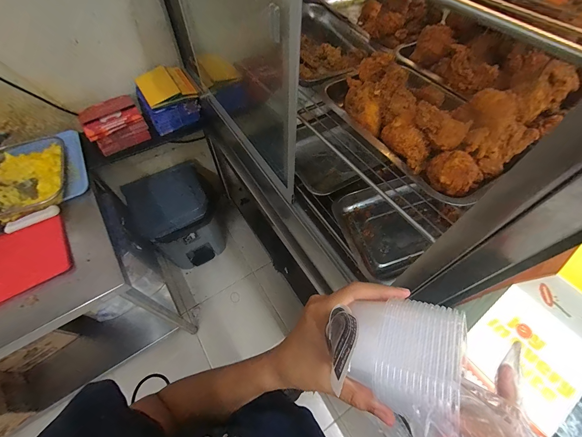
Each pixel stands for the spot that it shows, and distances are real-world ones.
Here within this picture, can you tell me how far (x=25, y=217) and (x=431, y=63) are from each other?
1.01 m

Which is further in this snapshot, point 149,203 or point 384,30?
point 149,203

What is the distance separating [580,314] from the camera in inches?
11.28

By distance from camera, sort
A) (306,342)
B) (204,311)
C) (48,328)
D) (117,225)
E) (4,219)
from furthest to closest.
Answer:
(204,311) → (117,225) → (4,219) → (48,328) → (306,342)

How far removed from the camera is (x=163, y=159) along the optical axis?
1198 millimetres

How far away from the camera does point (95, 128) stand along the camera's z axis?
2.673 ft

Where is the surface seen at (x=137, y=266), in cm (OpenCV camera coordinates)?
(-60.2, 18.8, 103.9)

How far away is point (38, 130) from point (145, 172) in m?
0.37

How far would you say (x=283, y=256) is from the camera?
144.5 centimetres

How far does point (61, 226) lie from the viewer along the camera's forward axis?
726 millimetres

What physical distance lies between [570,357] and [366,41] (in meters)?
0.60

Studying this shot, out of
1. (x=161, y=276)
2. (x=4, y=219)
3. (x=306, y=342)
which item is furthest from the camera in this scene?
(x=161, y=276)

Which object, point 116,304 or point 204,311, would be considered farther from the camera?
point 204,311

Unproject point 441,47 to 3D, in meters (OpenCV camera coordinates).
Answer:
(0.263, -0.298, 0.462)

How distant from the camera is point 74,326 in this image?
1072 mm

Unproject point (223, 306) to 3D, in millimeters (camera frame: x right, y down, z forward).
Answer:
(-345, 449, 1356)

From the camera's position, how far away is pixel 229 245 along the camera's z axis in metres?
1.51

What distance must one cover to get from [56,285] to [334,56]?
0.84m

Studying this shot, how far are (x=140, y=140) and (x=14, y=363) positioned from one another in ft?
3.07

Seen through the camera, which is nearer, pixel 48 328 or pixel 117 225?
pixel 48 328

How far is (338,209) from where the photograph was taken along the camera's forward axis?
0.56m

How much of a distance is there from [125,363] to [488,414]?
4.568 ft

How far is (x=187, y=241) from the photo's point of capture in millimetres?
1245
